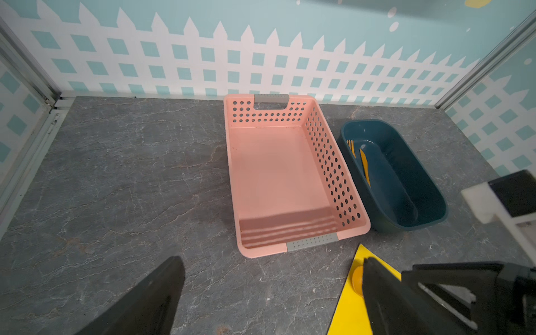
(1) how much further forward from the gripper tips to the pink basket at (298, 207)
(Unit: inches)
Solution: 9.3
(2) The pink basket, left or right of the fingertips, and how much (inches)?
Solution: right by 2.3
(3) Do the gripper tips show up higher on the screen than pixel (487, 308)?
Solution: yes
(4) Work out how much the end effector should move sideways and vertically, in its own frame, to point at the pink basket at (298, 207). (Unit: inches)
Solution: right by 2.3 and down by 6.2
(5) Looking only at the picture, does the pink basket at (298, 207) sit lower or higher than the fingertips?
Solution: higher
